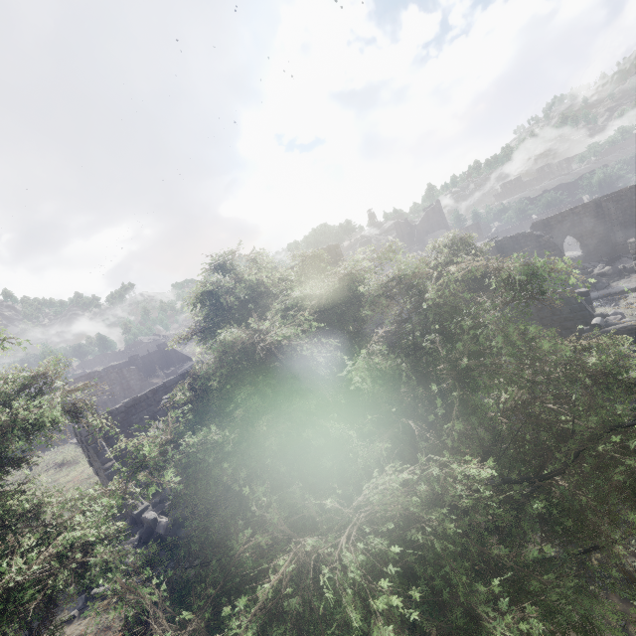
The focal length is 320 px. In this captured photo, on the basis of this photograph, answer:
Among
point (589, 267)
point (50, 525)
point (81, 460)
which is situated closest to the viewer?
point (50, 525)

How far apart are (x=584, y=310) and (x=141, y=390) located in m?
47.5

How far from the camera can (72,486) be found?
748 inches

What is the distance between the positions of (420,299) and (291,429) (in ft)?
10.1

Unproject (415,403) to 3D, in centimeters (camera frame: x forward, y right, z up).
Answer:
(487, 150, -132)

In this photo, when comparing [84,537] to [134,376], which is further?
[134,376]

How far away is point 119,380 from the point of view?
137 feet

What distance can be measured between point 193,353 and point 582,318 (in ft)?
198

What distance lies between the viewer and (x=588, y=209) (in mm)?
36281

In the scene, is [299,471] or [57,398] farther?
[57,398]

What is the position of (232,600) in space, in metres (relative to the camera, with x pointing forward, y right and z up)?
(2.13, -0.58, -1.89)

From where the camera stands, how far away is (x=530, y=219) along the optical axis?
78.9m

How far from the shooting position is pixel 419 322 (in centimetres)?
502

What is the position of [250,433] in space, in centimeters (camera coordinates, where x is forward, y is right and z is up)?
(374, -79, -136)

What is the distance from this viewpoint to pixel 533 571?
3.07 meters

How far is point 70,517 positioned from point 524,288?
26.3 feet

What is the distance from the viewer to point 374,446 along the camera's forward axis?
10.6ft

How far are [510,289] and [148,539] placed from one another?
13932 mm

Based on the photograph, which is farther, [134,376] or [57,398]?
[134,376]

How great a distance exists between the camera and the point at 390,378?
479 cm

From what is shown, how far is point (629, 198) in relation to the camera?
34.1m

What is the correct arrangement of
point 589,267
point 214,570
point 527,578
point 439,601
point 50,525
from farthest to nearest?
point 589,267
point 50,525
point 214,570
point 527,578
point 439,601

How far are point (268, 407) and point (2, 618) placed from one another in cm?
414
